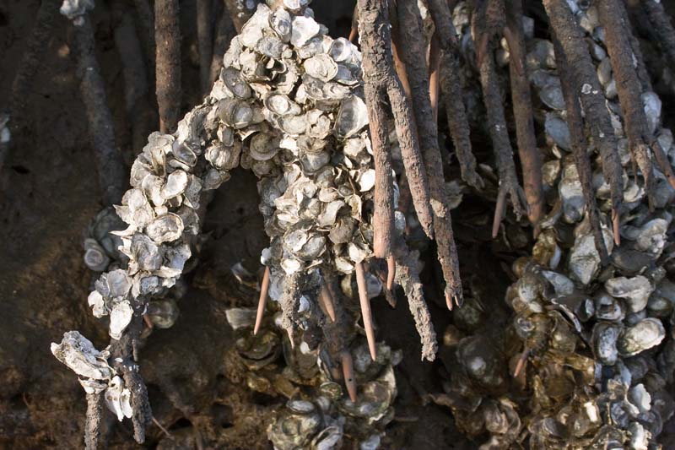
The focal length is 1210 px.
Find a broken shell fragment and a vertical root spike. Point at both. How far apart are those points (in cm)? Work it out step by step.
Broken shell fragment: pixel (640, 337), depth ~ 154.5 cm
Vertical root spike: pixel (365, 309), depth ~ 128.3 cm
Difference in the image plane ~ 36.0 cm
Depth difference = 154.5 - 128.3 = 26.2 cm
Total distance = sqrt(difference in the image plane**2 + depth difference**2) = sqrt(36.0**2 + 26.2**2) = 44.5 cm
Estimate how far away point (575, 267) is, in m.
1.564
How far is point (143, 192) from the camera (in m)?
1.317
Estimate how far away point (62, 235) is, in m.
1.609
